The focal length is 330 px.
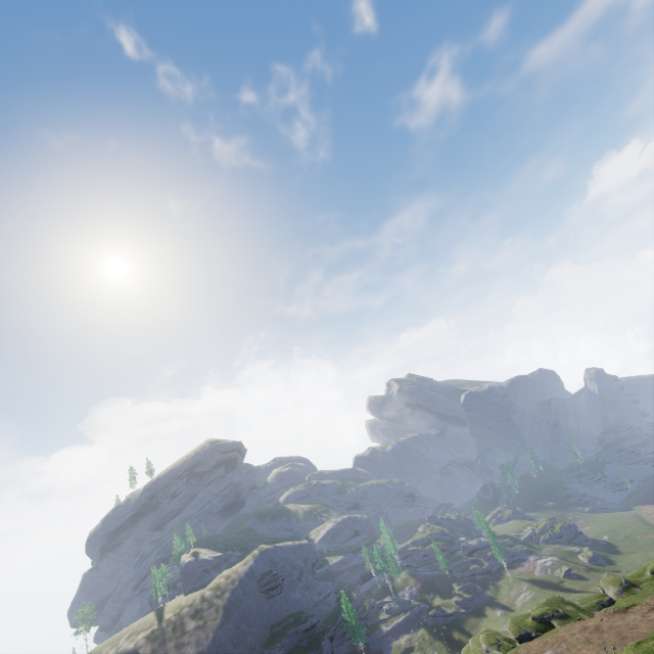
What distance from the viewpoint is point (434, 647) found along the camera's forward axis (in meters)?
77.6

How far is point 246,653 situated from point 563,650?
71545mm

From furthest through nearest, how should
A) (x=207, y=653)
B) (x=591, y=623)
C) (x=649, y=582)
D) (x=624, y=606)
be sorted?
(x=207, y=653) → (x=649, y=582) → (x=624, y=606) → (x=591, y=623)

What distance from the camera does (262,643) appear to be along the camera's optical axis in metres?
79.4

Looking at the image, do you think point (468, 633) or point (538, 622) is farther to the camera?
point (468, 633)

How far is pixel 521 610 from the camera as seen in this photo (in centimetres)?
7612

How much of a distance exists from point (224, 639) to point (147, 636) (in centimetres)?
1845

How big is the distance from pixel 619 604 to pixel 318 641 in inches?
2563

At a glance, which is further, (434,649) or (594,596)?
(434,649)

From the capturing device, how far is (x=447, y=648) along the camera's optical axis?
7644 centimetres

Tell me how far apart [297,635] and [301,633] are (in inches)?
44.9

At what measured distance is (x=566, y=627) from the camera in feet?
135

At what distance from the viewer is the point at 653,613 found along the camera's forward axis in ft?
133

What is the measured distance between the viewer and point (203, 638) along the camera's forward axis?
76.4 m

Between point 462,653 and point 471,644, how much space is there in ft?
8.05

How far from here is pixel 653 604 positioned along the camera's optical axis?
138 feet

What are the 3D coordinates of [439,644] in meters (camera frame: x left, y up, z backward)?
(-26.89, -75.56, -77.88)

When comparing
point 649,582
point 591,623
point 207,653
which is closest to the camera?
point 591,623

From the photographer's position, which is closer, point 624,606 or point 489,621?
point 624,606

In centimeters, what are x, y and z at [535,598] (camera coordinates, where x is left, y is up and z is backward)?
(-4973, -6456, -7781)

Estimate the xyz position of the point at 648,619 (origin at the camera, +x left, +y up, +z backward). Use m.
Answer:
(-38.82, -35.36, -39.50)

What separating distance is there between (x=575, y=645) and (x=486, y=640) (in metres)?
10.9

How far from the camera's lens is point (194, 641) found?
2987 inches
